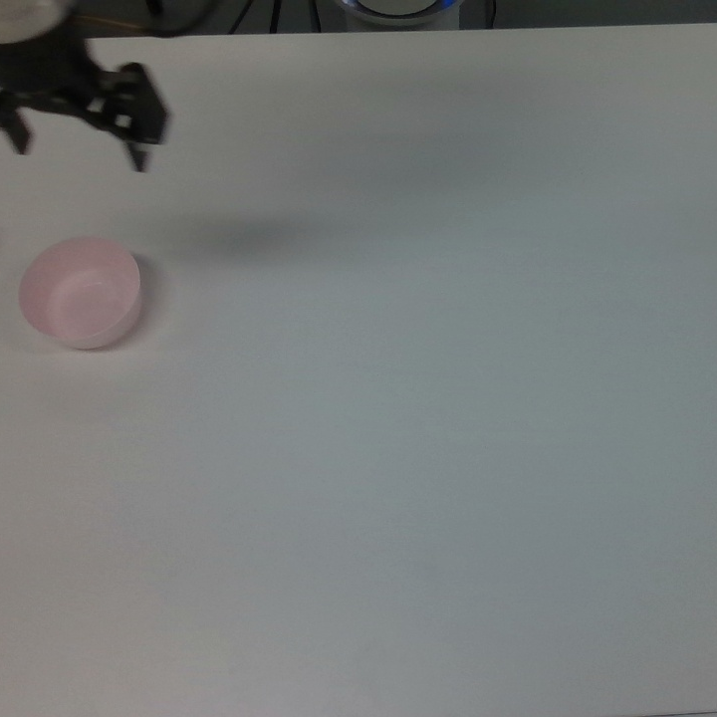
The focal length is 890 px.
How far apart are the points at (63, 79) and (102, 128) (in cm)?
6.1
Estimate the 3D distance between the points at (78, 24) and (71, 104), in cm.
6.0
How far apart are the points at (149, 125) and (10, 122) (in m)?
0.118
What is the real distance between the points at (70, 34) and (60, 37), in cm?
0.9
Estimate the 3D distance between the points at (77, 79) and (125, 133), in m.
0.057
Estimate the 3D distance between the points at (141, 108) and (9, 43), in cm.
9.6
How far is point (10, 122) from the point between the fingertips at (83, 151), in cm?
5.5
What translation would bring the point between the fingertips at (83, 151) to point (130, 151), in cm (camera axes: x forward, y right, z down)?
-2.6, 4.8, 0.6
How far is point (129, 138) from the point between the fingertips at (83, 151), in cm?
6.9
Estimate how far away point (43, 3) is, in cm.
52.9
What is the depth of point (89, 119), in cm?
63.8
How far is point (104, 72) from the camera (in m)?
0.621
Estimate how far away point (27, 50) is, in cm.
55.4
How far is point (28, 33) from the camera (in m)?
0.537
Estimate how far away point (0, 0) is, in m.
0.509
